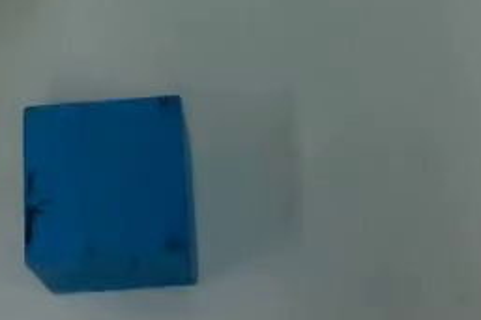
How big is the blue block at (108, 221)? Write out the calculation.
True size ≈ 6.2 cm
Endpoints: (100, 102), (113, 289)
Size in the image = √((113 - 100)² + (289 - 102)²) = 187 px
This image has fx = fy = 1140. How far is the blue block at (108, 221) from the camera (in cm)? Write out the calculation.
Depth = focal length × true size / size in the image = 1140 × 6.2 / 187 = 37.8 cm
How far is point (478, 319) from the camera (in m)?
0.37
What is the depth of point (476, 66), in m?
0.40
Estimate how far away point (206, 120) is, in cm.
39.9
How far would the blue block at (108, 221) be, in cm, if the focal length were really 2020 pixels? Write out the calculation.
Depth = focal length × true size / size in the image = 2020 × 6.2 / 187 = 67.0 cm
